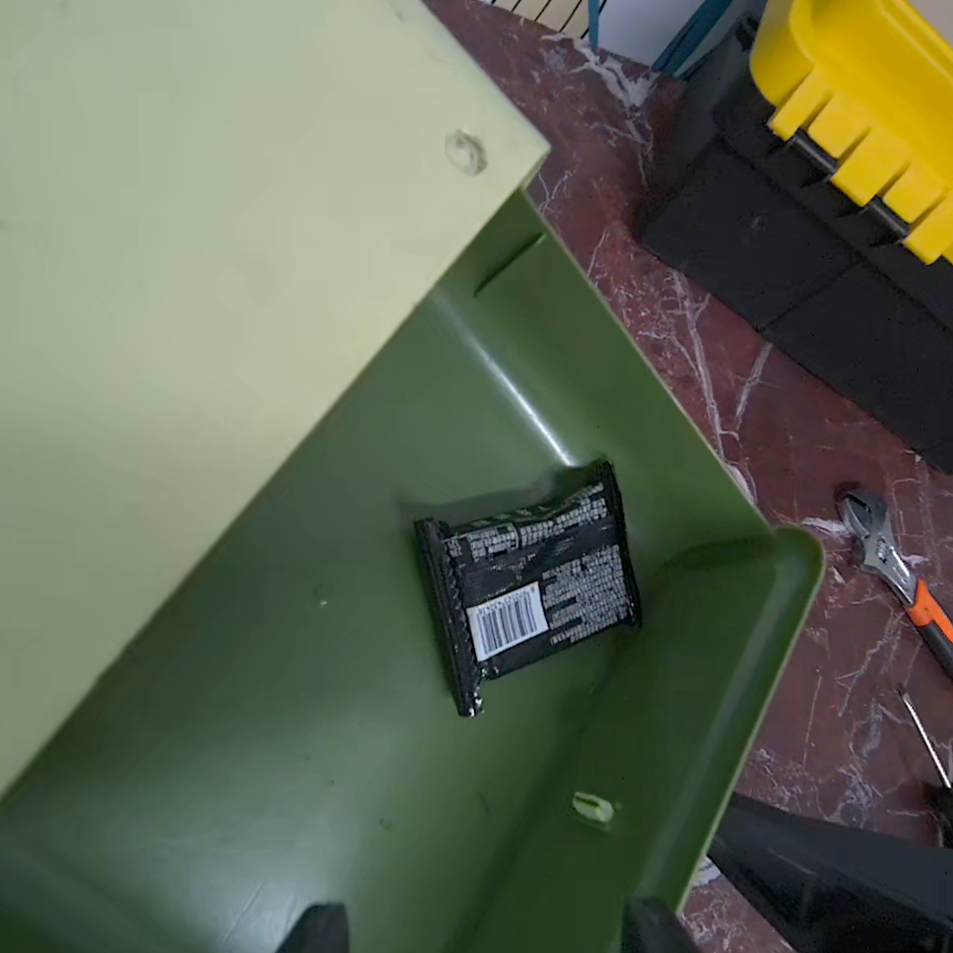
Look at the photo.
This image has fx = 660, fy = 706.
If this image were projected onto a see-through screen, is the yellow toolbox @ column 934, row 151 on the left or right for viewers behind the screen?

left

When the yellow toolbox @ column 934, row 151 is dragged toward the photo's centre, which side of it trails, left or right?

right

